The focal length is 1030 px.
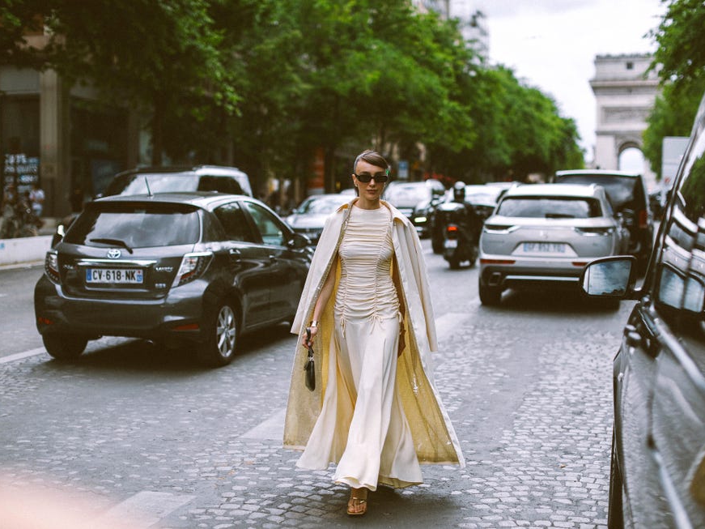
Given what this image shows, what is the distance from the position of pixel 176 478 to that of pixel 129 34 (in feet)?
55.9

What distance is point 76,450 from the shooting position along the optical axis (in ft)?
19.1

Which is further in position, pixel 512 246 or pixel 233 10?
pixel 233 10

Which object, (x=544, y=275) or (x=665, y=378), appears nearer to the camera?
(x=665, y=378)

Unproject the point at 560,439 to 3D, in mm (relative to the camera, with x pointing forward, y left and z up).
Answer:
(6169, -1250, -1050)

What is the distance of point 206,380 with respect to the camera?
818 centimetres

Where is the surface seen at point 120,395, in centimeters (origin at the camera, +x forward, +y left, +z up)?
(750, 169, -95)

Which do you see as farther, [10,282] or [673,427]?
[10,282]

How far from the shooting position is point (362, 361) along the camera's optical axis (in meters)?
4.67

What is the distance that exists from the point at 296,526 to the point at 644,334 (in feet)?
6.84

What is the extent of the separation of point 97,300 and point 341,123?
103 feet

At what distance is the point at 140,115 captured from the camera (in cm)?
3562

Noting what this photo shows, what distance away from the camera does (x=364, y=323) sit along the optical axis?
15.4 feet

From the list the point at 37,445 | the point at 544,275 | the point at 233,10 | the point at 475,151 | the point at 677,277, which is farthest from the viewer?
the point at 475,151

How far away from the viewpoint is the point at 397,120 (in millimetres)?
41727

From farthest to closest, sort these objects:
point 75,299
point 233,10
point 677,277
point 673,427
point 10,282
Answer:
point 233,10, point 10,282, point 75,299, point 677,277, point 673,427

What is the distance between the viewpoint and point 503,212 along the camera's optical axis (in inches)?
535

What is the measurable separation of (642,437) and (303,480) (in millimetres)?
2996

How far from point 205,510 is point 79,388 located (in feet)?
11.1

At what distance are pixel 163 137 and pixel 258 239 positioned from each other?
23.1 metres

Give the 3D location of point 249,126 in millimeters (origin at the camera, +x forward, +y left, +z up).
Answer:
(34369, 3424, 4584)

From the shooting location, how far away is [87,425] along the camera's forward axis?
6475 mm

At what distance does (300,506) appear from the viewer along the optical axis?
4758 mm
